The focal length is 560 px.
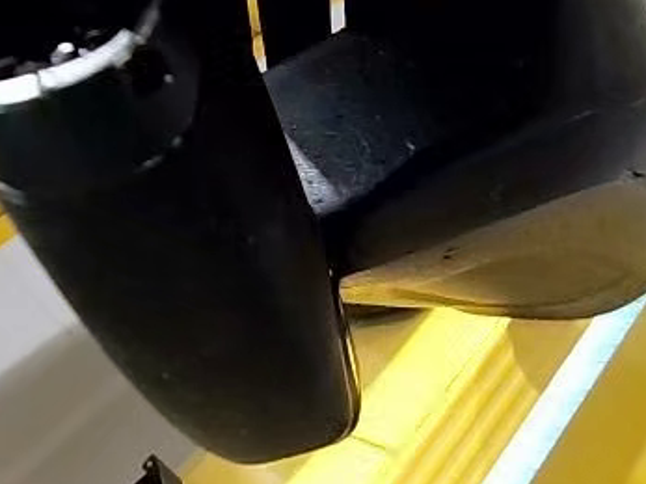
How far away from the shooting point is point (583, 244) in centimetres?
8.7

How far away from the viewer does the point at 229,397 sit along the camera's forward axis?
0.075m

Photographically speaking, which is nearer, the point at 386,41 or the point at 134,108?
the point at 134,108

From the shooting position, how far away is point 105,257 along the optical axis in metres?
0.059

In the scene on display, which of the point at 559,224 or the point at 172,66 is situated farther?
the point at 559,224

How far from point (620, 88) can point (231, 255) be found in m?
0.057

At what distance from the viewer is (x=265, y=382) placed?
74 millimetres

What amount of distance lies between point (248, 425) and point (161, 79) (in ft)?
0.162

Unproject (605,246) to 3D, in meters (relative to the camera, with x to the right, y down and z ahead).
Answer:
(0.045, 0.001, 0.089)

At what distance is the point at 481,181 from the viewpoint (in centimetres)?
7.3

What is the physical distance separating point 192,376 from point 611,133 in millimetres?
63

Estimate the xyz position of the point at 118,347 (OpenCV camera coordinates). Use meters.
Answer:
(-0.024, 0.012, 0.067)

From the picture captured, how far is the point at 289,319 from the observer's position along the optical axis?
6.9 centimetres

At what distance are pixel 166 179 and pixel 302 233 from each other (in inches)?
0.72

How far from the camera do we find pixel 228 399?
7.5cm

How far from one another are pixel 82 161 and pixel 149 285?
0.053ft

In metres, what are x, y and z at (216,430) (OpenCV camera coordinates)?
(-0.014, 0.025, 0.079)

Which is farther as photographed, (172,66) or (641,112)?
(641,112)

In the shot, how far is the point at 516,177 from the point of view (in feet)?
0.240

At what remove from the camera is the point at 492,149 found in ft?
0.237

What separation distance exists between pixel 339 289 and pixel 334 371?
11 mm
